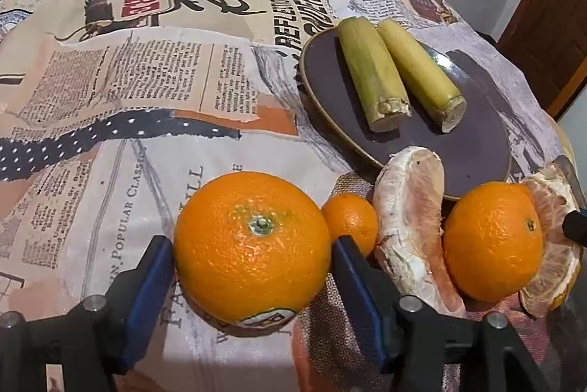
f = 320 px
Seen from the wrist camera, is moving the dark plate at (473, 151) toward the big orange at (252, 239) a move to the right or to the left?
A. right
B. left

B

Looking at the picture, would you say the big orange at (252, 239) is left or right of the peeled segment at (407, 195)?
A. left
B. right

A

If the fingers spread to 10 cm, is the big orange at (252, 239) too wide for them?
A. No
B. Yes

A

